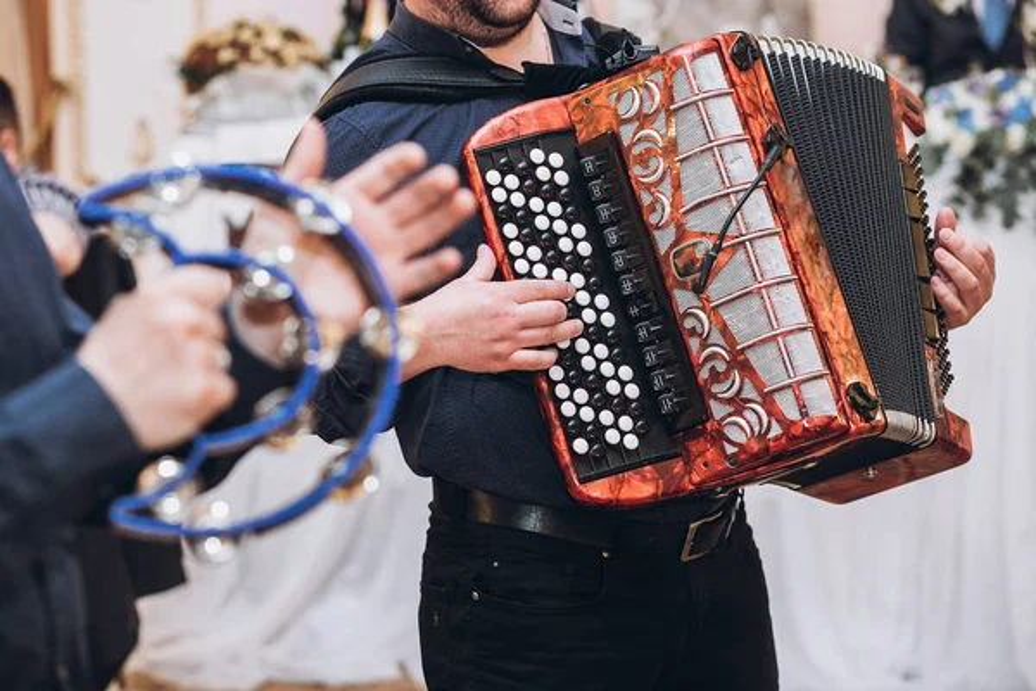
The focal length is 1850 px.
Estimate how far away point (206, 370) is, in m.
1.228
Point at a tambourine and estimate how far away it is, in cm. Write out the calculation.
Pixel: (299, 342)
Opposite edges: (244, 166), (261, 532)
Size in the image = sqrt((261 - 244)**2 + (532 - 166)**2) = 366 px
Actual size ~ 25.6 cm
Depth = focal length * actual size / size in the image = 1850 * 25.6 / 366 = 129.4 cm
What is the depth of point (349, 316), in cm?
130.8
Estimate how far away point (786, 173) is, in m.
1.849
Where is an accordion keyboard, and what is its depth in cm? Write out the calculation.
Pixel: (612, 303)
Opposite edges: (536, 137), (650, 462)
Size in the image = sqrt((650 - 536)**2 + (462 - 137)**2) = 344 px
Actual size ~ 35.2 cm
Depth = focal length * actual size / size in the image = 1850 * 35.2 / 344 = 189.3 cm
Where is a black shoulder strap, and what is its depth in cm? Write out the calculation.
Pixel: (473, 78)
Opposite edges: (322, 99), (656, 54)
Size in the image = sqrt((656 - 322)**2 + (99 - 54)**2) = 337 px
Actual size ~ 36.7 cm
Depth = focal length * actual size / size in the image = 1850 * 36.7 / 337 = 201.5 cm
